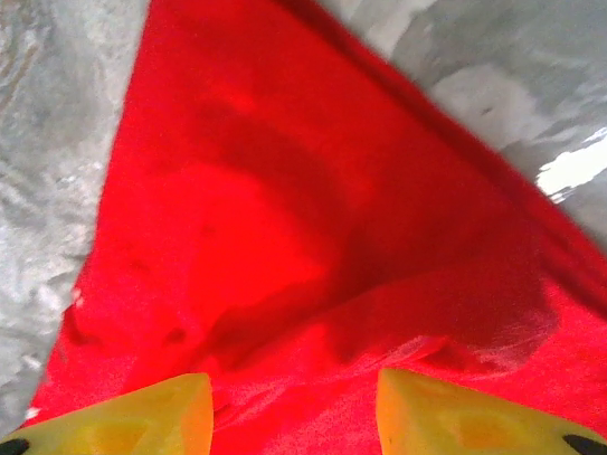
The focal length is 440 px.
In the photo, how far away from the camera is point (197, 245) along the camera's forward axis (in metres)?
0.152

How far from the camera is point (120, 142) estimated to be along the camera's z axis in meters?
0.135

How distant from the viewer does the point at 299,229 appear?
133 mm

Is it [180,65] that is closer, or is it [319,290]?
[180,65]

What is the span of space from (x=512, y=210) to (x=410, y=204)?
0.077ft

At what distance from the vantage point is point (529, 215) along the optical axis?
4.02 inches

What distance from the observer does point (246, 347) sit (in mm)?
168

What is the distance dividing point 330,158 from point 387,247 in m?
0.031

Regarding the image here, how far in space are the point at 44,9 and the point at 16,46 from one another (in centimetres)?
2.1

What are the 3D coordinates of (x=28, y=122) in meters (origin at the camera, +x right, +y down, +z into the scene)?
(-0.095, -0.036, 0.147)

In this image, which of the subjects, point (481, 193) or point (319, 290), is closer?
point (481, 193)

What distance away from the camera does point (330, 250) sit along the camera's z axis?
13.3 centimetres

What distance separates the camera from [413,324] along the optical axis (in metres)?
0.124

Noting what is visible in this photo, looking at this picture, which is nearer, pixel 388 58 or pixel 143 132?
pixel 388 58

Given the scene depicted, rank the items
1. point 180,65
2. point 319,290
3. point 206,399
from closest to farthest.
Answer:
point 206,399 → point 180,65 → point 319,290

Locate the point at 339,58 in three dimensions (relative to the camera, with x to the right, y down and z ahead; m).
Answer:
(0.008, -0.037, 0.095)

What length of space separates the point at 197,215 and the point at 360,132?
0.066 m

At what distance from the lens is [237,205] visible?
5.36 inches

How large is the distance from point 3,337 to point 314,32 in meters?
0.342

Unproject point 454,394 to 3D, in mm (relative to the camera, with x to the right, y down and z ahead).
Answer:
(27, 30, 78)

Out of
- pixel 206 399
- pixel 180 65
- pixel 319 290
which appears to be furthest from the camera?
pixel 319 290

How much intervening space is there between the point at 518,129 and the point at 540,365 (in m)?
0.073

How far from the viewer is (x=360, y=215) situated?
0.122 meters
